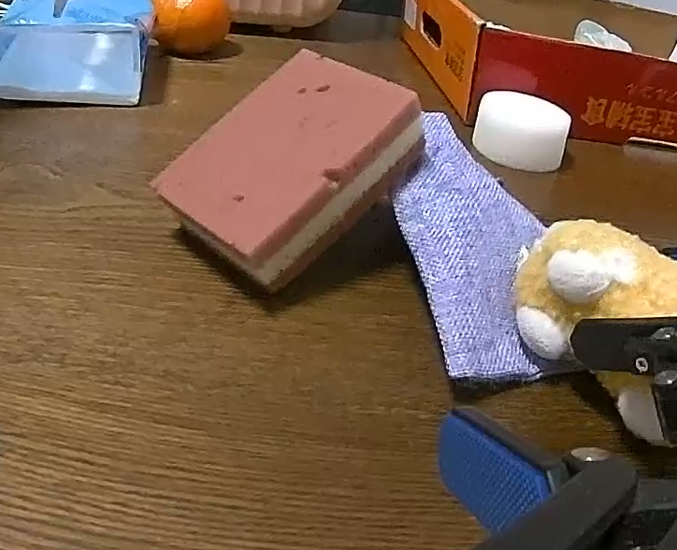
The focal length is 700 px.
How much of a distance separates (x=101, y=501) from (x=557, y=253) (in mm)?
176

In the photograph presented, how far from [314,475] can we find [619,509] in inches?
5.40

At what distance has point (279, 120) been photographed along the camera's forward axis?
0.295m

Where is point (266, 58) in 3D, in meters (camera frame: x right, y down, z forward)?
(-0.055, -0.173, 0.542)

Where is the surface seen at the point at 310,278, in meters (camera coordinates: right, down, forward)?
(-0.012, 0.001, 0.298)

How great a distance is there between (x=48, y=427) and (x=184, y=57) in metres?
0.383

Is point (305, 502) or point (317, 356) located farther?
point (317, 356)

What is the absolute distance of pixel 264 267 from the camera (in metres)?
0.263

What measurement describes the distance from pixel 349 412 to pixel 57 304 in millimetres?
121

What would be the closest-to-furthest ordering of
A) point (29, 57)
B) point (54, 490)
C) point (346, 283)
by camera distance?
point (54, 490) → point (346, 283) → point (29, 57)

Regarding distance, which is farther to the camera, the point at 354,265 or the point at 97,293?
the point at 354,265

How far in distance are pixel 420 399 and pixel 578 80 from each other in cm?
30.6

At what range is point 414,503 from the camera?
0.209 m

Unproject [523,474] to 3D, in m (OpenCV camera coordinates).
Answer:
(0.032, 0.033, 0.111)

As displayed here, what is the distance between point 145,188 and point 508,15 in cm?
45.9

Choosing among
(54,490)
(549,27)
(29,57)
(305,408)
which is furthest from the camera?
(549,27)

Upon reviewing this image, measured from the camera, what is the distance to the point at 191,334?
25.8cm

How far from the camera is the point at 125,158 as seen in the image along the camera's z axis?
36.8 cm

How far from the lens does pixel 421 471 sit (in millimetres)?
220

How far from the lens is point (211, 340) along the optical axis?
0.258 metres

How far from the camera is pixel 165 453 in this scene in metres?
0.210

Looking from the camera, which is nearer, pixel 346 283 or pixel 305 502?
pixel 305 502

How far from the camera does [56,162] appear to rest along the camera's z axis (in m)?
0.354
